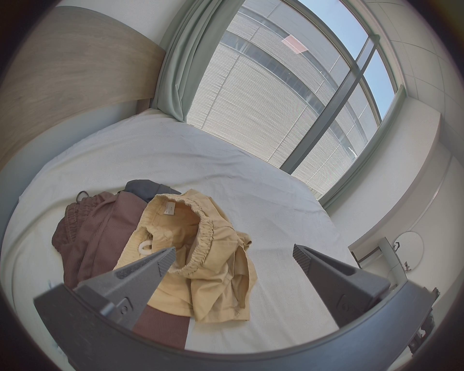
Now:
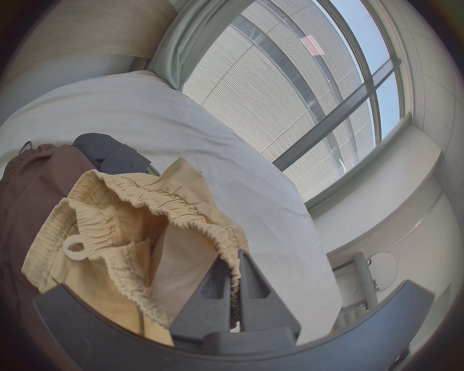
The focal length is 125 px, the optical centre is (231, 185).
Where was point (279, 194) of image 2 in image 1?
[289, 197]
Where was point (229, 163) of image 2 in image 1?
[239, 179]
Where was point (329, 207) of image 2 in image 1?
[345, 199]
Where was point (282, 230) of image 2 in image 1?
[294, 228]
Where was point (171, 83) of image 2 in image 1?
[176, 117]
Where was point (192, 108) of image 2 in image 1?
[198, 137]
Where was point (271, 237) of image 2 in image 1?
[282, 235]
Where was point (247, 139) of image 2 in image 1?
[252, 151]
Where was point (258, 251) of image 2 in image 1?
[271, 247]
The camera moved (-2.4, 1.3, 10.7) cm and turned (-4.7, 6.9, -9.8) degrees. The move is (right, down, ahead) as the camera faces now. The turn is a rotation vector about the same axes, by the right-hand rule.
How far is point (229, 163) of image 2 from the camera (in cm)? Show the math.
Match in image 1: (239, 179)
Lens distortion: small
Corrected for the turn = (239, 179) rotated by (4.7, -6.9, 9.8) degrees = (226, 169)
Disparity in y = 169 - 163 = 6 px, too small to triangulate
Depth ~ 56.1 cm
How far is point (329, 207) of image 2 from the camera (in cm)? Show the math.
Match in image 1: (345, 199)
Lens distortion: too large to triangulate
Depth ~ 166.1 cm
